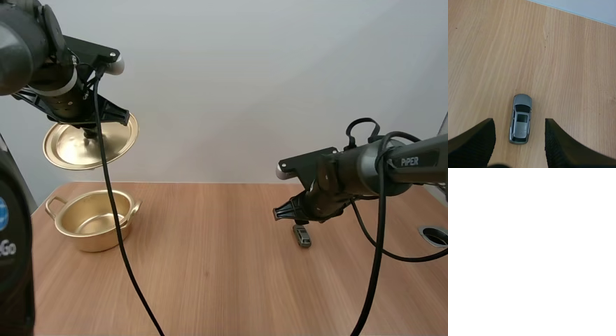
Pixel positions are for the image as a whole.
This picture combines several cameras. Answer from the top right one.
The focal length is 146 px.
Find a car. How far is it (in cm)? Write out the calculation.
Pixel: (521, 118)
Opposite edges: (518, 144), (523, 93)
Span in the image = √((523 - 518)² + (144 - 93)²) = 51 px
Physical span ≈ 6.7 cm
Distance = focal length · physical span / span in the image = 146 · 6.7 / 51 = 19.2 cm
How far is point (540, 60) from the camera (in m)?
0.248
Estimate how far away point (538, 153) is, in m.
0.200
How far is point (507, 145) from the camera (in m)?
0.195
